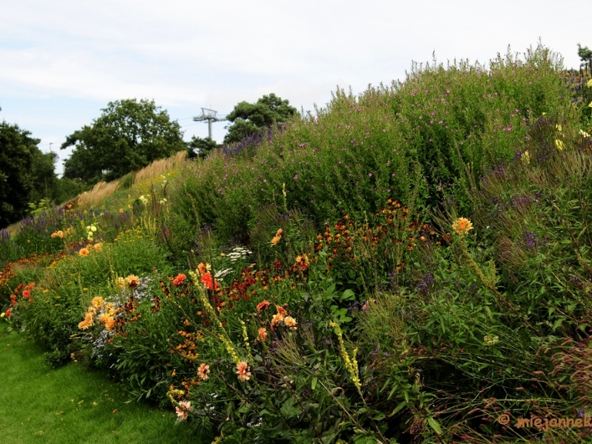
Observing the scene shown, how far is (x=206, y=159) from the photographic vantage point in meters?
10.7

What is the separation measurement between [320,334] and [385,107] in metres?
4.42

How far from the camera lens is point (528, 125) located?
613 centimetres

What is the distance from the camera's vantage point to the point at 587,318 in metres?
2.40

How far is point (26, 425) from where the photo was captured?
195 inches

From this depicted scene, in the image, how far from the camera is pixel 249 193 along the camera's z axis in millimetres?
6718

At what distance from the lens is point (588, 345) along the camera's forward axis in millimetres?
2238

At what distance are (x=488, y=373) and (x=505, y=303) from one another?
478 mm

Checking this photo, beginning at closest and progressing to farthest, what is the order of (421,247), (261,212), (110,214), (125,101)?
1. (421,247)
2. (261,212)
3. (110,214)
4. (125,101)

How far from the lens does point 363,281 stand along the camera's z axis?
379 centimetres

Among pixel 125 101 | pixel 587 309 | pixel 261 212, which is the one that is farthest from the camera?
pixel 125 101

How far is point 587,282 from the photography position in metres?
2.46

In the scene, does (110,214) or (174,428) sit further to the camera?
(110,214)

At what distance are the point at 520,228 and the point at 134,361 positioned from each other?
348 centimetres

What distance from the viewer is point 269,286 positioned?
414cm

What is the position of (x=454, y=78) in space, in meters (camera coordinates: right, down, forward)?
(2.11, -1.91, 6.73)

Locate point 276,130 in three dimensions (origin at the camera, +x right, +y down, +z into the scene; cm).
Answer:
(-33, -153, 860)

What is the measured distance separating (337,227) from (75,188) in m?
44.3

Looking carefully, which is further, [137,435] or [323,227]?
[323,227]

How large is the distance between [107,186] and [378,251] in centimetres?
1718

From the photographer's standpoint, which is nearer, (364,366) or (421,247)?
(364,366)

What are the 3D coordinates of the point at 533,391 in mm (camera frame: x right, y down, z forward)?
(1185, 845, 2513)

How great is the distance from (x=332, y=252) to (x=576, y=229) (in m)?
1.90
